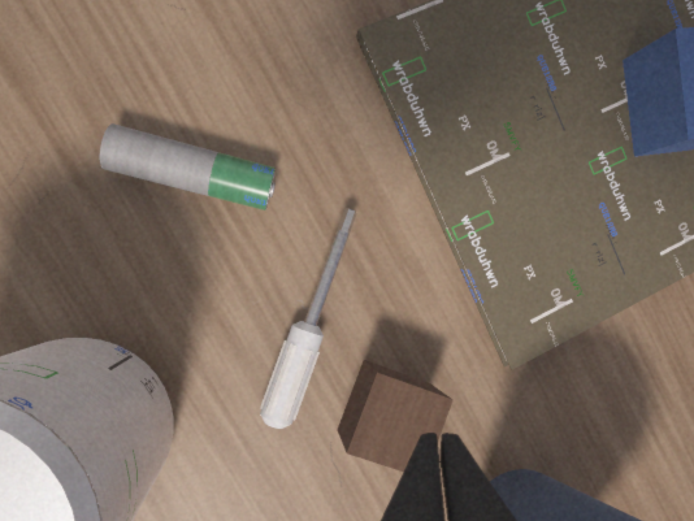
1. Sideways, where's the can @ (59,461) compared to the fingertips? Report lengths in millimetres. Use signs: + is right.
-84
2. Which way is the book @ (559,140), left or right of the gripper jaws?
right
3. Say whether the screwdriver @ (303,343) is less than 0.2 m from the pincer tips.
Yes.
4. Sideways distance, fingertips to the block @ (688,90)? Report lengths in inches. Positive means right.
4.5
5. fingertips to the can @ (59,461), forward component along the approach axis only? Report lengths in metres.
0.025
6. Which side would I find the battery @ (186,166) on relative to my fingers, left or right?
left
